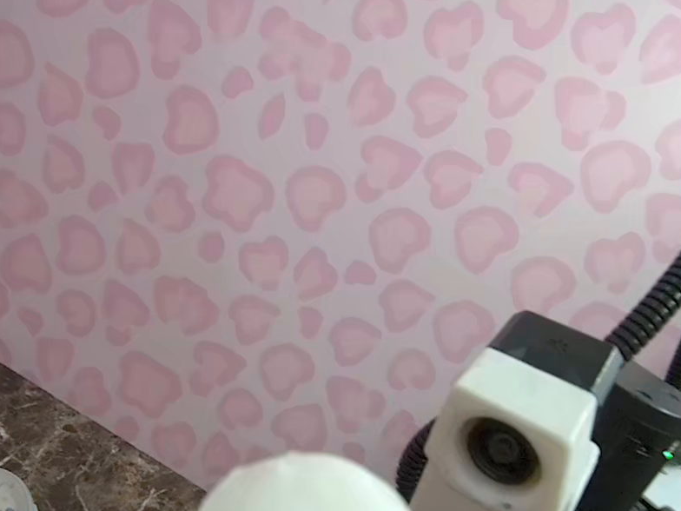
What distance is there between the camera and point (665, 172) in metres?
0.67

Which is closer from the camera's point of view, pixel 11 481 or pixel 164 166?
pixel 11 481

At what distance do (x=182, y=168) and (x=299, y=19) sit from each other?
20.4 centimetres

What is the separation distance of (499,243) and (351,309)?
0.607 ft

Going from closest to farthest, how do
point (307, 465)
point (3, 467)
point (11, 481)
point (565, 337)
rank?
point (307, 465), point (565, 337), point (11, 481), point (3, 467)

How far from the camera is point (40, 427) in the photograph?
2.016 ft

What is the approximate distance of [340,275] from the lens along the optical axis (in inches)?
27.94

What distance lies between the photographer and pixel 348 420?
0.73 meters

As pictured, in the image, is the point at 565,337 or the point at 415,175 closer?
the point at 565,337

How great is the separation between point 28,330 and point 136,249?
7.39 inches

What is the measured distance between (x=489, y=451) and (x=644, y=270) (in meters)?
0.61

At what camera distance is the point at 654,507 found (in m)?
0.33

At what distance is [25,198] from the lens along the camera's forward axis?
2.353ft

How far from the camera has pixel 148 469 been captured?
65.4 cm

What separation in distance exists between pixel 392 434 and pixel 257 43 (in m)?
0.46

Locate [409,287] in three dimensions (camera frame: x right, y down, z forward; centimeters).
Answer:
(7.9, 4.0, 70.6)

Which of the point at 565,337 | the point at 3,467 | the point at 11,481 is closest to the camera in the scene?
the point at 565,337

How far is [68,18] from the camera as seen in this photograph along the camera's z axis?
68.7 cm

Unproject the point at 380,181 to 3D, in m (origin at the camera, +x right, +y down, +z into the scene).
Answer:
(0.041, -0.075, 0.694)

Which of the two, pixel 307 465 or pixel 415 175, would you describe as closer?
pixel 307 465

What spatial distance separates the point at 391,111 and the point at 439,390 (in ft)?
1.03

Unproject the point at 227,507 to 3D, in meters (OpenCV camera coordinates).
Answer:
(-0.012, 0.025, 0.058)

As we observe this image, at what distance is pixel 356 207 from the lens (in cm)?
69.9
